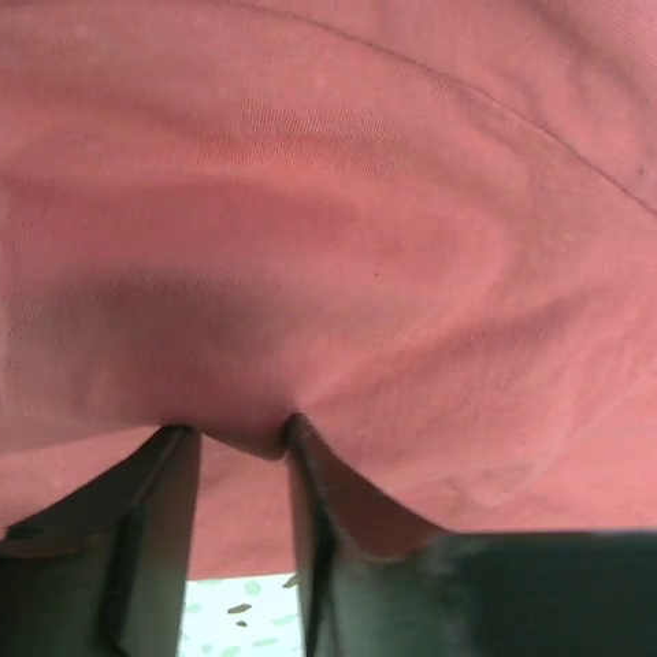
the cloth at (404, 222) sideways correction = Right: 1.6 inches.
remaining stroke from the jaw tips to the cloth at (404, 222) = 1.1 inches.
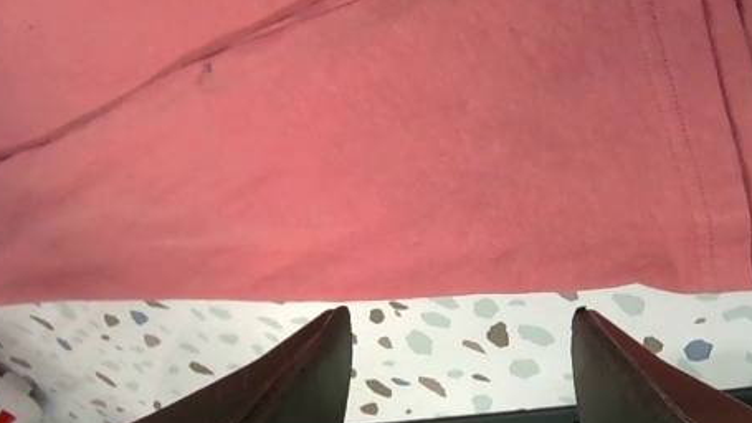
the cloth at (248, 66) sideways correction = Left: 3.3 inches.
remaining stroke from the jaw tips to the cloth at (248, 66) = 5.2 inches.
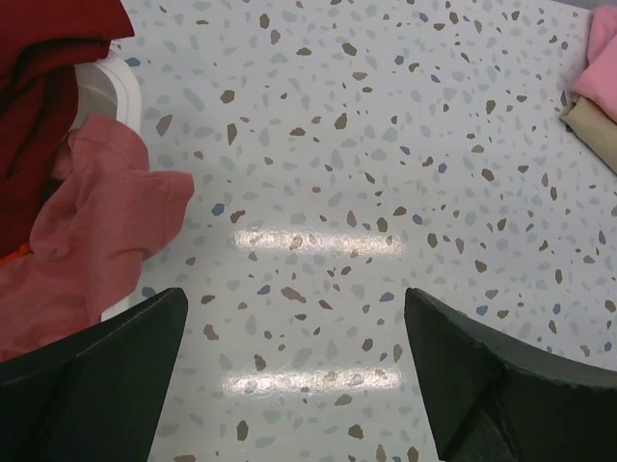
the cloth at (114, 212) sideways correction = Left: 4.9 inches.
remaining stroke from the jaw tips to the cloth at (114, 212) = 3.8 inches.
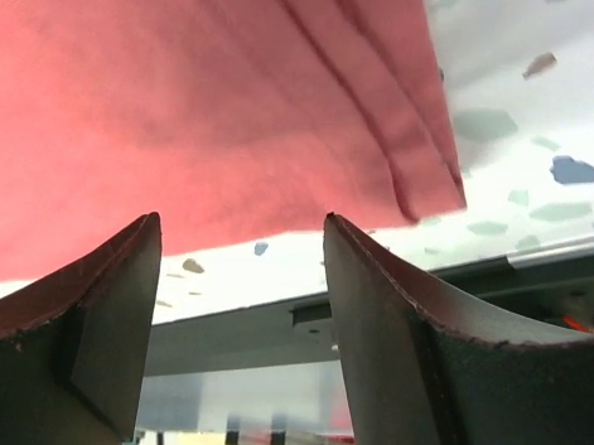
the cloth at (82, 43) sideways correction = Left: 1.6 inches.
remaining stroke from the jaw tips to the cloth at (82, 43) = 1.0 inches.
